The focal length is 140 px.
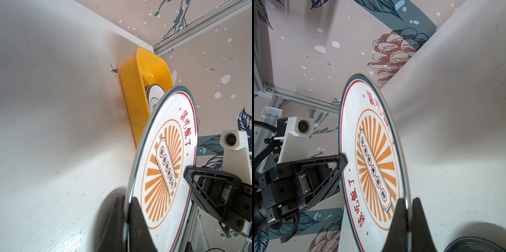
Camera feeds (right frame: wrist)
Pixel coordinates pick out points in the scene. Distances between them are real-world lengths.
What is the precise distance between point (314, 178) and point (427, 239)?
8.38 inches

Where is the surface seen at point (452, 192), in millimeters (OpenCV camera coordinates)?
(119, 103, 213)

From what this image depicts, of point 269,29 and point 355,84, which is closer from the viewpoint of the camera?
point 355,84

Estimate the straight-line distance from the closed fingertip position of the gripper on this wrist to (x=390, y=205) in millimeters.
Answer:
40

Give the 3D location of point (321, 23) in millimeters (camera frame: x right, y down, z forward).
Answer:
(-154, -263, 426)

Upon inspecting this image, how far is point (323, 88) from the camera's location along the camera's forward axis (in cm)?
71.4

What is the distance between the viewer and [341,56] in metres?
0.52

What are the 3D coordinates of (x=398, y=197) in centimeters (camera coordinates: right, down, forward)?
(1.6, 5.4, 11.5)

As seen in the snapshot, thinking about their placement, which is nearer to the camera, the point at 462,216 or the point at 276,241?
the point at 462,216

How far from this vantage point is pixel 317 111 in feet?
2.70

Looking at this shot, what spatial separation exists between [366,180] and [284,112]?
2.375 feet

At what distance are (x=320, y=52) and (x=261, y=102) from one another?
1.314 feet

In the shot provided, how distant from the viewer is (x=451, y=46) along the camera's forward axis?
28.3 centimetres

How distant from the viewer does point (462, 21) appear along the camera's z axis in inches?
10.52

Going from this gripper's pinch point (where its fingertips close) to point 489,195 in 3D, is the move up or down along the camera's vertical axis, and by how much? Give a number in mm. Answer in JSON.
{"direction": "down", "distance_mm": 38}

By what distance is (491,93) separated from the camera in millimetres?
184

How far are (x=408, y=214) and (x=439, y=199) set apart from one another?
0.20 metres

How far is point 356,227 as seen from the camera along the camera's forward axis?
0.20m

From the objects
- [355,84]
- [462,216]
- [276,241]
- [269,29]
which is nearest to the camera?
[355,84]

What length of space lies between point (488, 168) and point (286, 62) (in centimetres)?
69.6

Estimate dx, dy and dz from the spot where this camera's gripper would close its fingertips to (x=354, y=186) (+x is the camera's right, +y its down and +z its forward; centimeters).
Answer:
(-5.3, 3.0, 11.9)

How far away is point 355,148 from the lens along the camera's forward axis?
0.653 ft

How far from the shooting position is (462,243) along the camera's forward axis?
0.17 meters

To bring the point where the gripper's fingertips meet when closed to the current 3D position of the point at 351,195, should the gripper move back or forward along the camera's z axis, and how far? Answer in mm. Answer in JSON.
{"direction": "forward", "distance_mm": 124}

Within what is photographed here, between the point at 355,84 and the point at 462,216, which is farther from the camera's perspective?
the point at 462,216

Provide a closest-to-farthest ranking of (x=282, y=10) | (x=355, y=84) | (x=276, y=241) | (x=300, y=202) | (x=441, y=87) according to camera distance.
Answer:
1. (x=355, y=84)
2. (x=300, y=202)
3. (x=441, y=87)
4. (x=282, y=10)
5. (x=276, y=241)

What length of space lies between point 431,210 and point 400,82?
1.160ft
